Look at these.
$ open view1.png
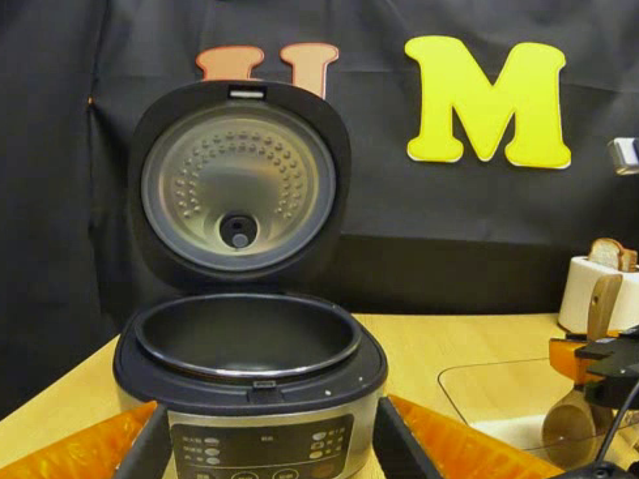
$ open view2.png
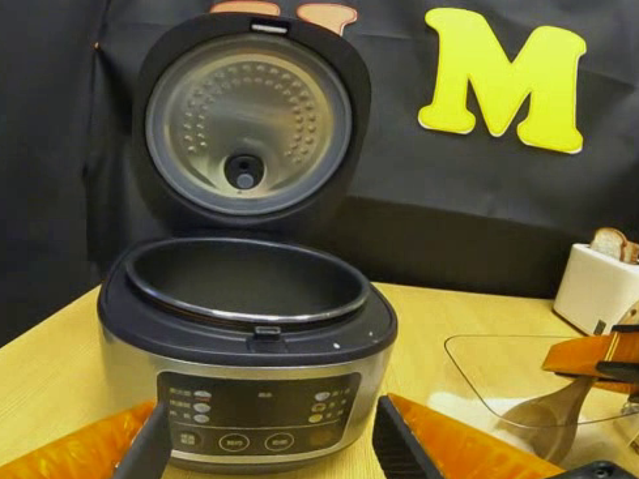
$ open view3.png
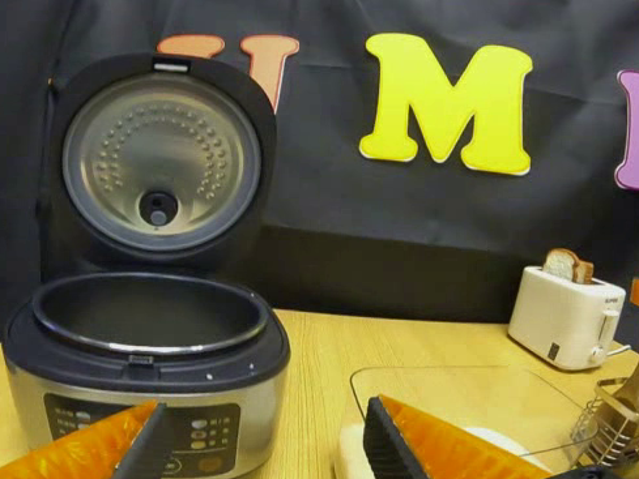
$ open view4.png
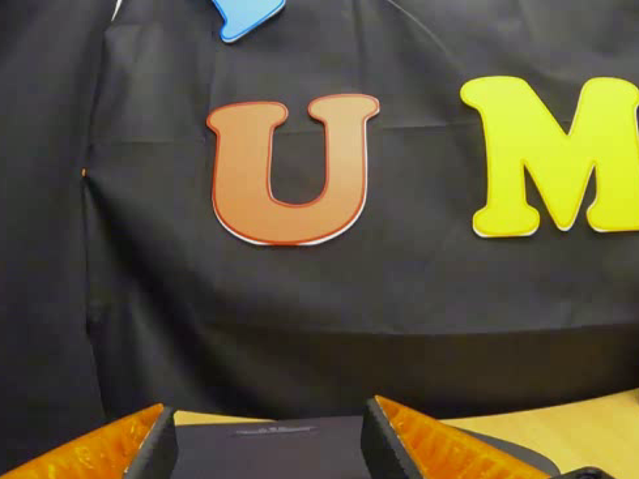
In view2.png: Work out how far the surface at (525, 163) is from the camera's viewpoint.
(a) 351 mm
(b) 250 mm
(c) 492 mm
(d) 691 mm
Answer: (d) 691 mm
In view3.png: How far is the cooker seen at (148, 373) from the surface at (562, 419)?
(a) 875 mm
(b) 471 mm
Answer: (b) 471 mm
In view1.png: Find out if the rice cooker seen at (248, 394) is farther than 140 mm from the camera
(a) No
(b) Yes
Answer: (b) Yes
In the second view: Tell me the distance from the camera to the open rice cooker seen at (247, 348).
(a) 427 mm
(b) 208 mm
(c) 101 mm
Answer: (b) 208 mm
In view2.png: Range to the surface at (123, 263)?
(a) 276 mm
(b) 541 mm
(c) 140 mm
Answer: (a) 276 mm
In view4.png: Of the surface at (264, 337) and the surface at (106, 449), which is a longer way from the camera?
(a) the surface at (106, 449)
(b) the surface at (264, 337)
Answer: (b) the surface at (264, 337)
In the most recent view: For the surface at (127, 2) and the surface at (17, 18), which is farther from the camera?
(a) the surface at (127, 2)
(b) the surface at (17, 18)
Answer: (a) the surface at (127, 2)
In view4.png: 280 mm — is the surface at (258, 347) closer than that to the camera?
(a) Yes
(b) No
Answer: (b) No
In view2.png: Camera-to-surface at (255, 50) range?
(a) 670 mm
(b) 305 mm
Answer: (b) 305 mm
